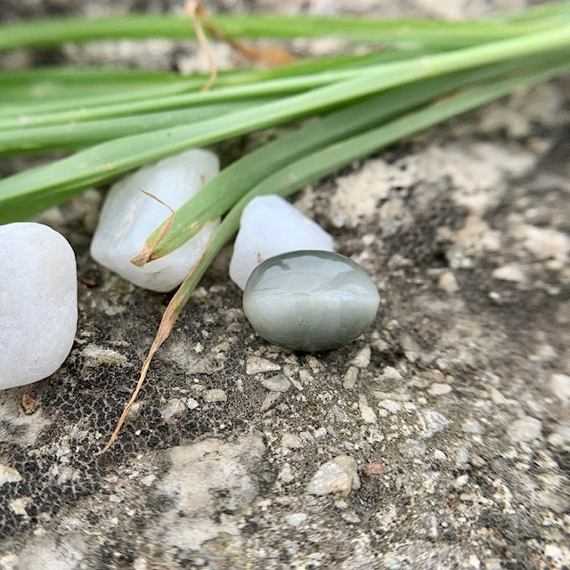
Set the gripper width for the white quartz pebble @ (150,215): how wide is it? -> ~1.1 centimetres
Not the length, the width: how wide is the green cabochon stone @ (311,300)? -> ~0.9 centimetres
